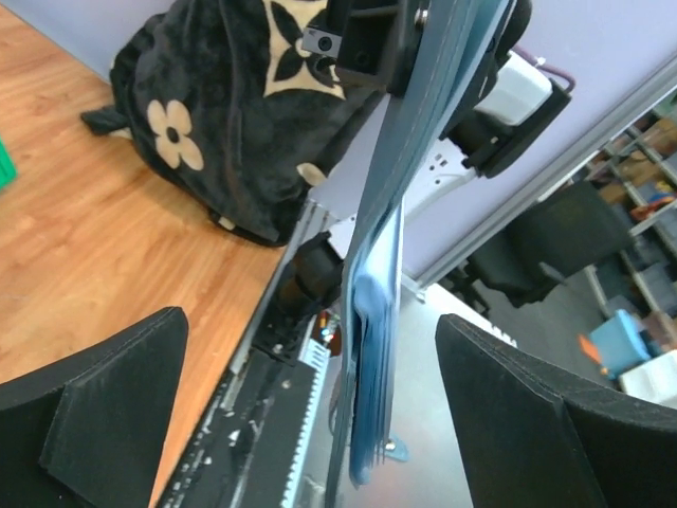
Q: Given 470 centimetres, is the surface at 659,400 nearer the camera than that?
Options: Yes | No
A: Yes
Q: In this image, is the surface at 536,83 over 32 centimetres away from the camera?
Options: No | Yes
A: Yes
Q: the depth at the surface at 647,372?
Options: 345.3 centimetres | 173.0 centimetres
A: 345.3 centimetres
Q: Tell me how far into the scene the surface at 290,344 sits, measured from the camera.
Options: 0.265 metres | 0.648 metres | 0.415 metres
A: 0.648 metres
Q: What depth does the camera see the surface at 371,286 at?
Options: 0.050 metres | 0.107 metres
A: 0.107 metres
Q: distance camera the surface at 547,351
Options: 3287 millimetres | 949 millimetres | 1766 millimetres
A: 3287 millimetres
